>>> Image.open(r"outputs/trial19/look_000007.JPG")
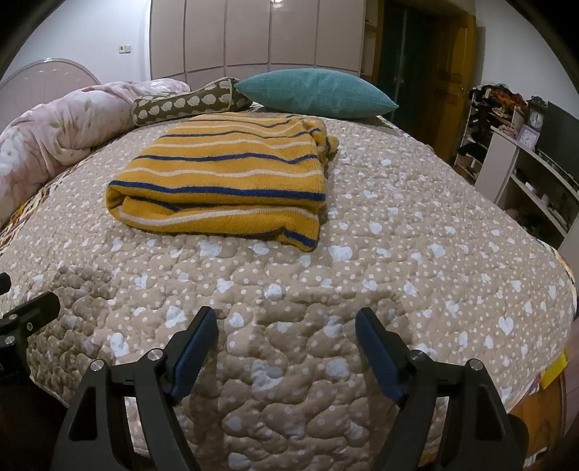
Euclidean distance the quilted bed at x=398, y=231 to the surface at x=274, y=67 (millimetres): 2189
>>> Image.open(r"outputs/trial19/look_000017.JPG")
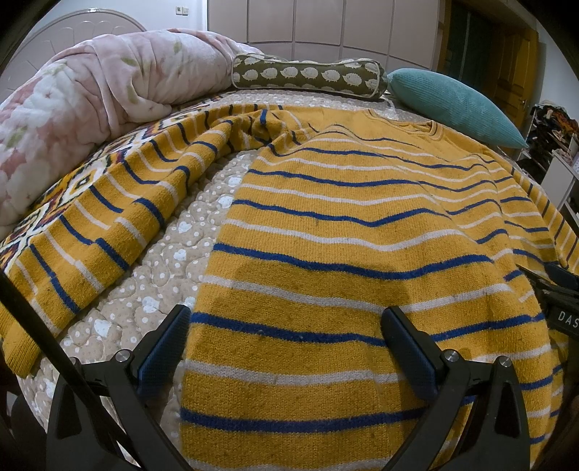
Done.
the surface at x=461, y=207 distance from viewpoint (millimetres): 158
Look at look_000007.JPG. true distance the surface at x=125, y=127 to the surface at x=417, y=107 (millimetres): 3441
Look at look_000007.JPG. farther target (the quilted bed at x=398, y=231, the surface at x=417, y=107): surface at x=417, y=107
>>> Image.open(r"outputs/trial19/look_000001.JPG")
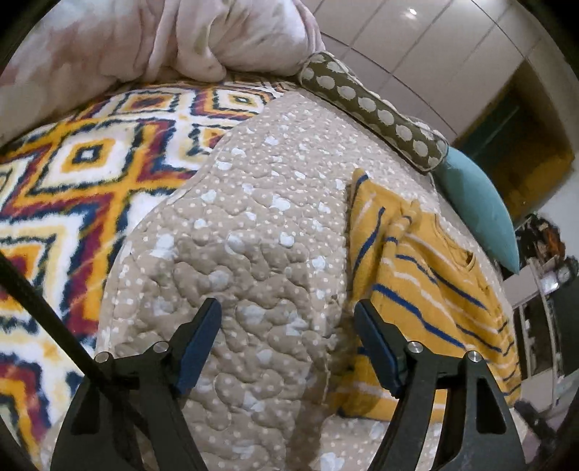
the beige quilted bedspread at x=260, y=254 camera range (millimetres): 146
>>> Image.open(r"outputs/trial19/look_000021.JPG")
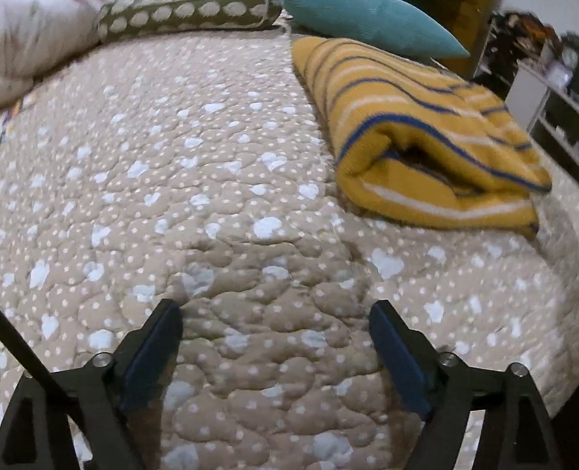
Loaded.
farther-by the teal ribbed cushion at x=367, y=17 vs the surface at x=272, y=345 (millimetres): 301
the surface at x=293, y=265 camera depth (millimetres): 130
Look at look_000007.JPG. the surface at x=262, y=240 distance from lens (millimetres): 167
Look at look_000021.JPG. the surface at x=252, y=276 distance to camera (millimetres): 124
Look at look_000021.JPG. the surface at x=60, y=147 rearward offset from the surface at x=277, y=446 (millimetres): 90
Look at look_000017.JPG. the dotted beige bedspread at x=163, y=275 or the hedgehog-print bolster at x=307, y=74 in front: dotted beige bedspread
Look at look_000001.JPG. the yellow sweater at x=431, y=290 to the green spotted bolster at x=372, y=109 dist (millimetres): 425
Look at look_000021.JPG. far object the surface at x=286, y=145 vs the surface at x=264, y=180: surface at x=286, y=145
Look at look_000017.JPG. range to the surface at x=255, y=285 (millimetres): 103
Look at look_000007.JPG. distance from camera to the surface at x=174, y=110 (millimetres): 526
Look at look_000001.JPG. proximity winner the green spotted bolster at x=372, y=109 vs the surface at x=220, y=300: surface at x=220, y=300
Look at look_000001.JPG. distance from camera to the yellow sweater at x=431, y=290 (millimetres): 156
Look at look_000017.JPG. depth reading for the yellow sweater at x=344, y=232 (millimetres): 134
